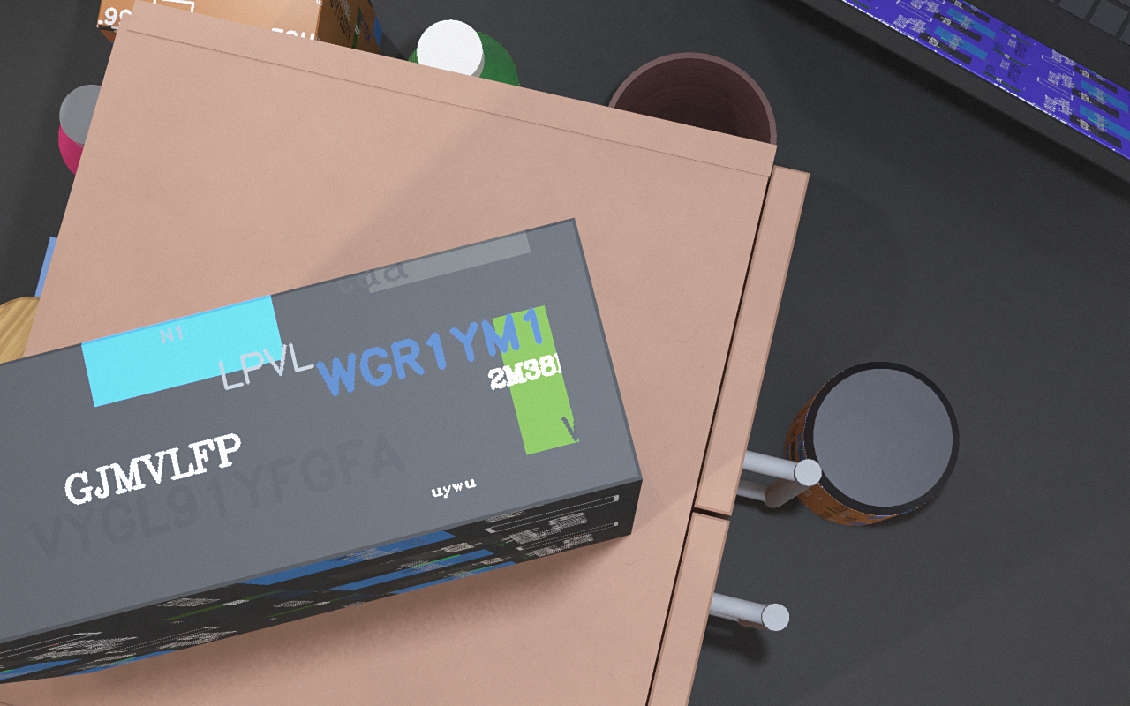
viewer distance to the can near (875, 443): 32.7 inches
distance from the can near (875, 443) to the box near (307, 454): 19.9 inches
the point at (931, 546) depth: 36.6 inches
